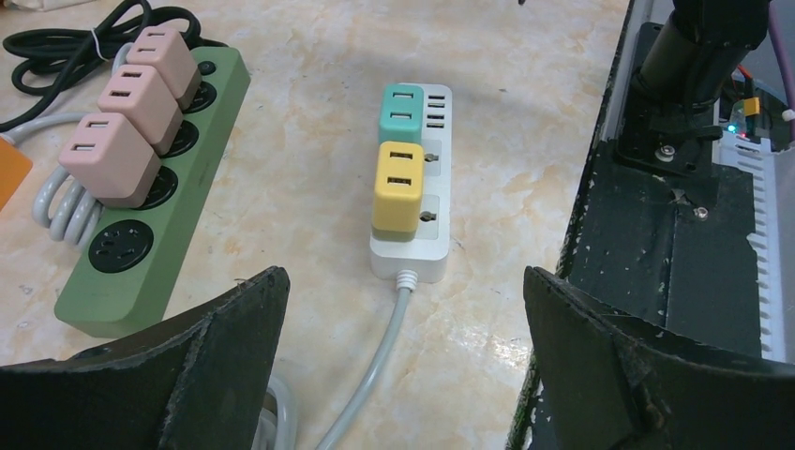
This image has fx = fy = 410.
[INFO] sideways offset of the socket near (112, 304) from fingertips (cm; count right as positive): -16.4
[INFO] the white power strip near (418, 255) left-right offset (cm; positive means right): 0.8
[INFO] the mustard-yellow USB plug near (401, 163) camera depth (cm): 21.9
[INFO] distance from fingertips to the adjacent teal plug near (401, 105) (cm): 13.0
